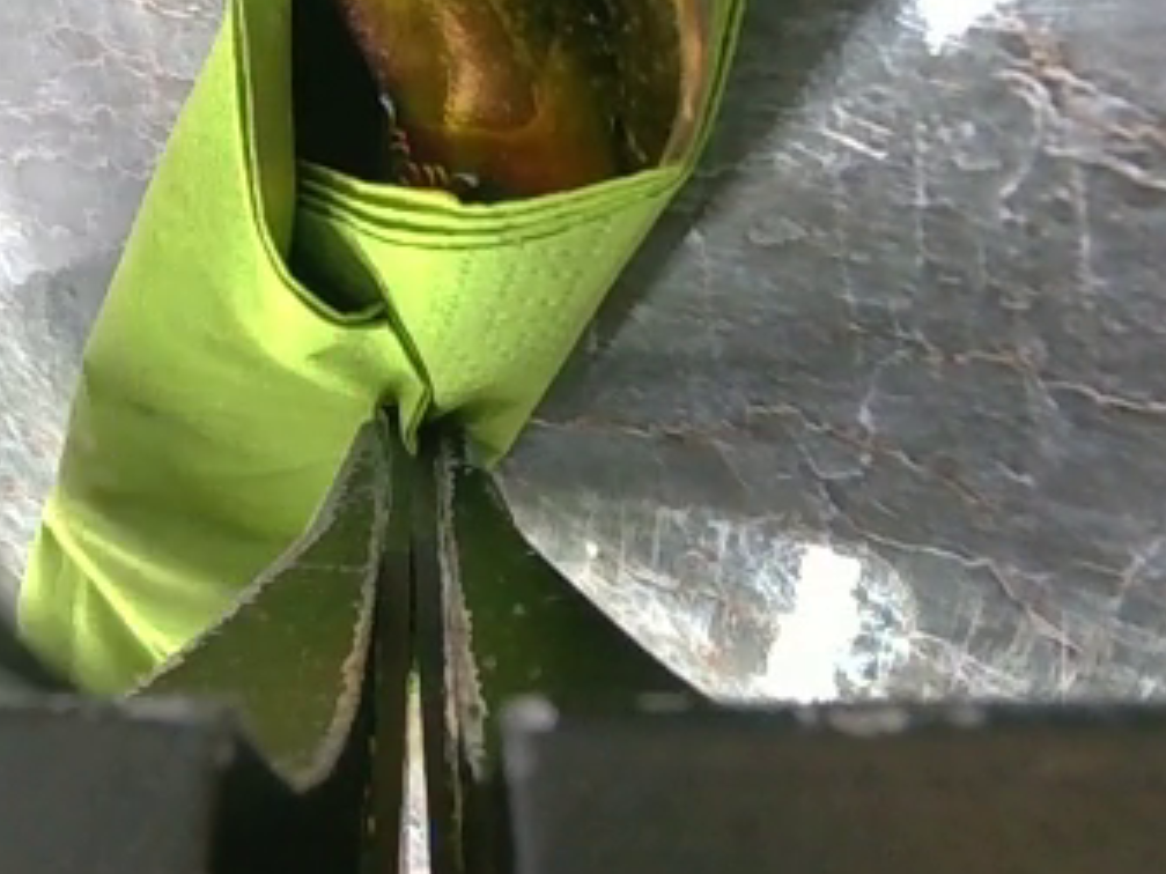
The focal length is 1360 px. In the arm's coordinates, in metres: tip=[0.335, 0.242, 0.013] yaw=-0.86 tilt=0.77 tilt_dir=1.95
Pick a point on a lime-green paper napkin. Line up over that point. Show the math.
Lime-green paper napkin: pixel (223, 400)
Spot straight below the gripper: (450, 433)
Gap right in the image ≈ -0.024 m
Gap up in the image ≈ 0.000 m
Image right, in the arm's axes = (cos(yaw), sin(yaw)) = (cos(-0.86), sin(-0.86)) = (0.652, -0.758)
Image up, in the arm's axes = (-sin(yaw), cos(yaw)) = (0.758, 0.652)
Move = gap right × image right + gap up × image up = -0.024 × (0.652, -0.758) + 0.000 × (0.758, 0.652) = (-0.016, 0.018) m
Goal = tip + move = (0.335, 0.242) + (-0.016, 0.018) = (0.319, 0.260) m
Length of the move = √((-0.016)² + 0.018²) = 0.024 m
Lined up before moving (within 0.02 m)? 0.024 ≥ 0.02, so no
